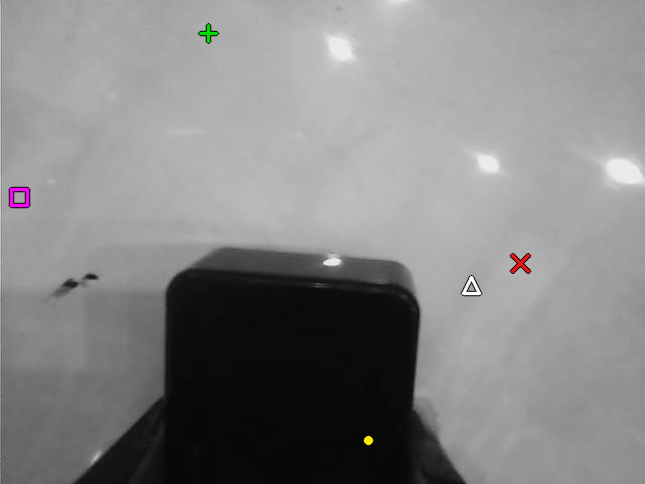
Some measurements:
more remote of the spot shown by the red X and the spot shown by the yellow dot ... the spot shown by the red X
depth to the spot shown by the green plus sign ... 11.1 centimetres
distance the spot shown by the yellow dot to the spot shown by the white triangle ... 4.8 centimetres
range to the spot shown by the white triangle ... 12.2 centimetres
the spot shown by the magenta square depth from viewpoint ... 11.4 centimetres
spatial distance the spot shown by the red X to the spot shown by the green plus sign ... 9.8 centimetres
